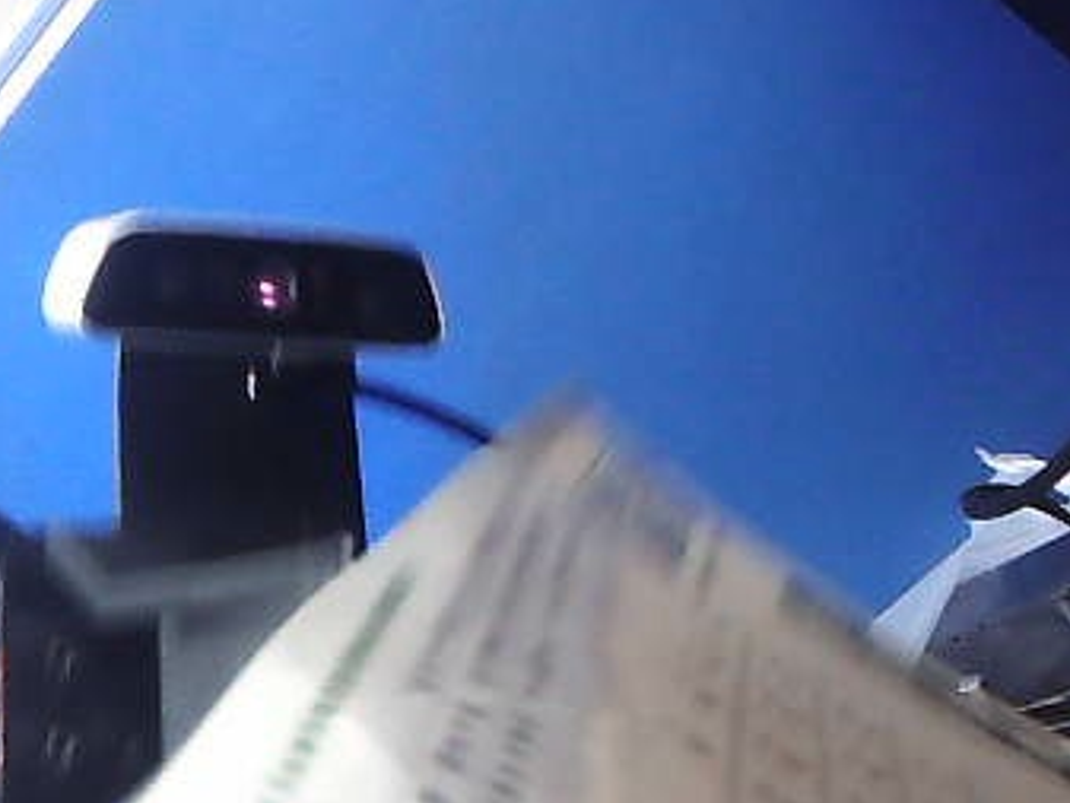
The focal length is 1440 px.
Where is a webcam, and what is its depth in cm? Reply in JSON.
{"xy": [166, 284], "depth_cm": 27.2}
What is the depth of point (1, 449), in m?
0.578
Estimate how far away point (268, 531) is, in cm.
28.2
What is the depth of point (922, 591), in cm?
57.9
